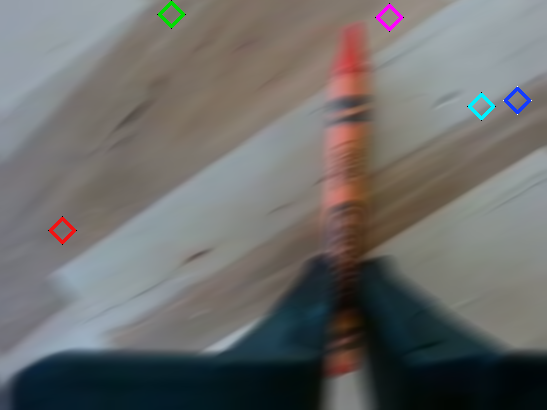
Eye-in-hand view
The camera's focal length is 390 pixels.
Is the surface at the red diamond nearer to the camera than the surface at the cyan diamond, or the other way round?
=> the surface at the cyan diamond
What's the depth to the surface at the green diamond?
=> about 9.0 centimetres
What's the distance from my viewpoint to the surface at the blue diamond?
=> about 7.9 centimetres
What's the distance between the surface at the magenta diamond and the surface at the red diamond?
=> about 9.7 centimetres
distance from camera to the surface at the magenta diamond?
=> about 8.1 centimetres
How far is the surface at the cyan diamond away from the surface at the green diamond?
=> about 7.2 centimetres
